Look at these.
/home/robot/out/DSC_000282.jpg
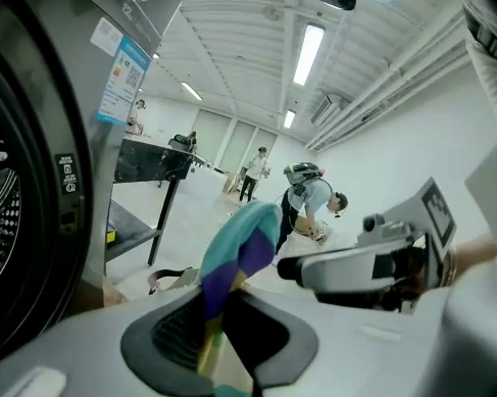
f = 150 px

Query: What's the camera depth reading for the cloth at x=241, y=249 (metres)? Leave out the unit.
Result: 0.09
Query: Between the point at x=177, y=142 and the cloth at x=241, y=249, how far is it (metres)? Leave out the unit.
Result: 3.46
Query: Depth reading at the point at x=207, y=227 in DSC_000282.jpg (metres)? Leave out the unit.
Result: 2.02
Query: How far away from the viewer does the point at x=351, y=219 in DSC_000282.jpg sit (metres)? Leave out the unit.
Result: 1.97
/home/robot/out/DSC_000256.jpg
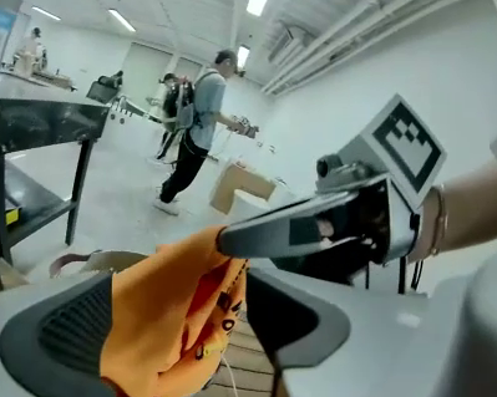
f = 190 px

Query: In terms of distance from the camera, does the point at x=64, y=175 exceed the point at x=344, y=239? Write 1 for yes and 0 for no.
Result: 1
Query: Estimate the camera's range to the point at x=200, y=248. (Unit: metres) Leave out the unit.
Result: 0.14
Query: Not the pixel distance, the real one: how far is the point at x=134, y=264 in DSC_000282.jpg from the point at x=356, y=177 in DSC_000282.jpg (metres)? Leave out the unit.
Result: 3.04
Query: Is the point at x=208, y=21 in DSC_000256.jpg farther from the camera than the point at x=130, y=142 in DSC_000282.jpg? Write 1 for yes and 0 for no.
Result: 1
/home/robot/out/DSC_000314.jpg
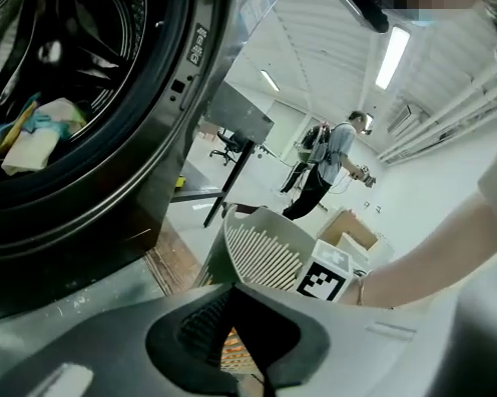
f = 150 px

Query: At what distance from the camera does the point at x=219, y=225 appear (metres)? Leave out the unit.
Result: 1.24
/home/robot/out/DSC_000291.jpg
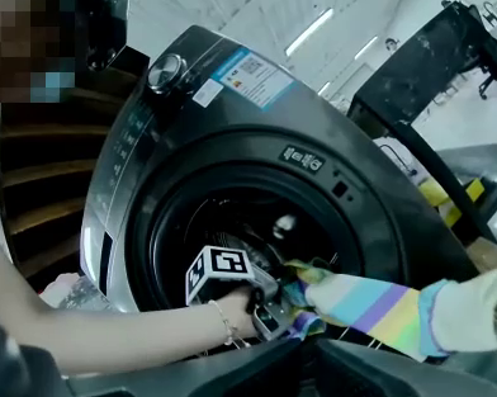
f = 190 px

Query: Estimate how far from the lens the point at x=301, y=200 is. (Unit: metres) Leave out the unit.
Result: 0.26
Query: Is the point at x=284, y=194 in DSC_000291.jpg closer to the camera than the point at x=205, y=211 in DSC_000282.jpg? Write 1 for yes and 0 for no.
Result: 1
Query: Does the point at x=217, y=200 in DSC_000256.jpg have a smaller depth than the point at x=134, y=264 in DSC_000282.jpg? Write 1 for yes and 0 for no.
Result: 0
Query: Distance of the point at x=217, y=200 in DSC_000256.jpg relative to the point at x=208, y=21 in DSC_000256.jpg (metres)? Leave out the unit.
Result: 3.38
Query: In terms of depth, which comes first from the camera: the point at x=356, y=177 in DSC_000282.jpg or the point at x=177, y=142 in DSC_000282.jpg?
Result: point at x=356, y=177 in DSC_000282.jpg
